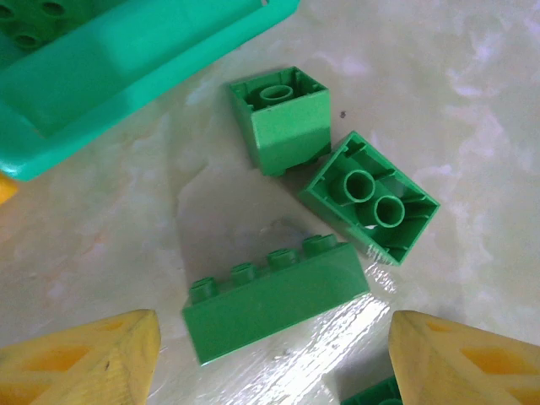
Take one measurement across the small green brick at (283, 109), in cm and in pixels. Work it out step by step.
Actual span ≈ 4.3 cm
Edges: (270, 72), (304, 163)
Span in the image = √((304 - 270)² + (163 - 72)²) = 97 px
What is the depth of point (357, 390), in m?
0.144
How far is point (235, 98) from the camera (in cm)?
13.5
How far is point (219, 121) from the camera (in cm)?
14.8
